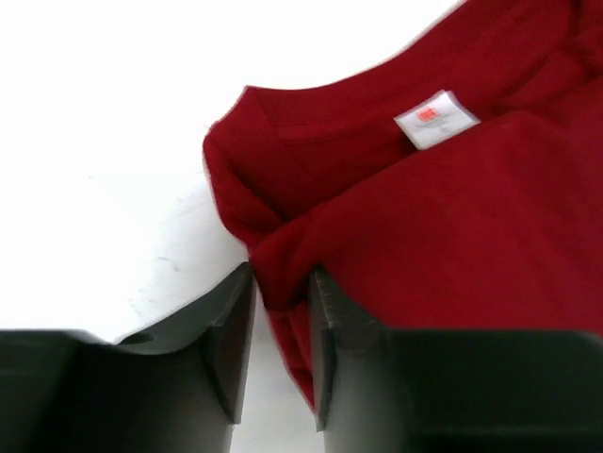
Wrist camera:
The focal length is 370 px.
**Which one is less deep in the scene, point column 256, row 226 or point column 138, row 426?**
point column 138, row 426

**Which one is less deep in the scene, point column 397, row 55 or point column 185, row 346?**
point column 185, row 346

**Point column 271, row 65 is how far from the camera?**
0.165 m

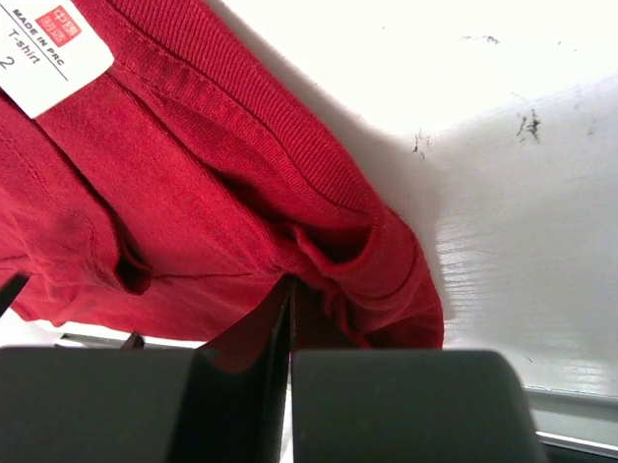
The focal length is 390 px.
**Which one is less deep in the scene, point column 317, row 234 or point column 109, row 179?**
point column 317, row 234

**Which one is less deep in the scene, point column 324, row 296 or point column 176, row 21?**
point column 176, row 21

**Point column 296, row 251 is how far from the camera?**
0.127 m

